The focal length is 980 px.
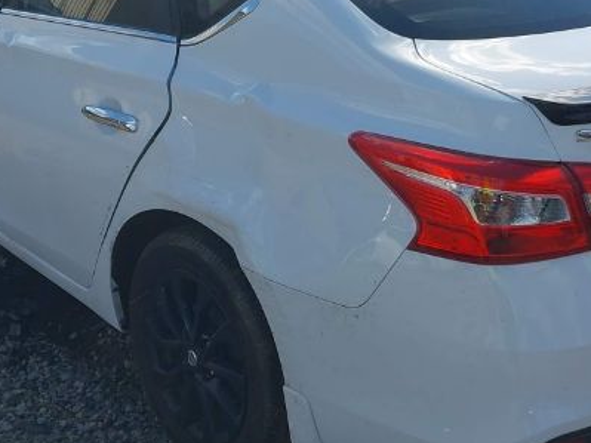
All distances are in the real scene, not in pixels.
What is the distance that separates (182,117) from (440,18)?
2.35 ft

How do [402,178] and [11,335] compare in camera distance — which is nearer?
[402,178]

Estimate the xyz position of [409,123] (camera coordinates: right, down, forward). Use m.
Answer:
(0.24, -0.21, 2.09)

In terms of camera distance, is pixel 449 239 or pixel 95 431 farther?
pixel 95 431

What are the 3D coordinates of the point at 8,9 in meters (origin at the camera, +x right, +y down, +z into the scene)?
(-0.99, -0.73, 3.39)

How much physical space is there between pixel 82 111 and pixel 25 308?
1.21m

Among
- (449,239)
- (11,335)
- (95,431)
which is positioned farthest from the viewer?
(11,335)

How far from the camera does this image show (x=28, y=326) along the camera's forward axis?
3.75 m

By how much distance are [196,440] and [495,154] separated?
1.34 m

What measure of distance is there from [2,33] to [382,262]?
187 cm

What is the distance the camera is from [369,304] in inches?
84.3

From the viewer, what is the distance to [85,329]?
373cm

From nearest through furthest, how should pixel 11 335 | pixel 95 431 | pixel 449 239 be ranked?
pixel 449 239 → pixel 95 431 → pixel 11 335

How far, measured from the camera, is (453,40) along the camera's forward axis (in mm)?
2372

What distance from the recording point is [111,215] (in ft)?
9.49

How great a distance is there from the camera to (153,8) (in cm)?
281

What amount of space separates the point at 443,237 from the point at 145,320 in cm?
119

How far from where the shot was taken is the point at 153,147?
2671mm

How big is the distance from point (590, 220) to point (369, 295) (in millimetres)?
493

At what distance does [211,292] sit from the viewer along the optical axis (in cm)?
261

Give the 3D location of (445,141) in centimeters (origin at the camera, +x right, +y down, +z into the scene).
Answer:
(31, -17, 203)

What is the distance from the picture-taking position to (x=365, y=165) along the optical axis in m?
2.13
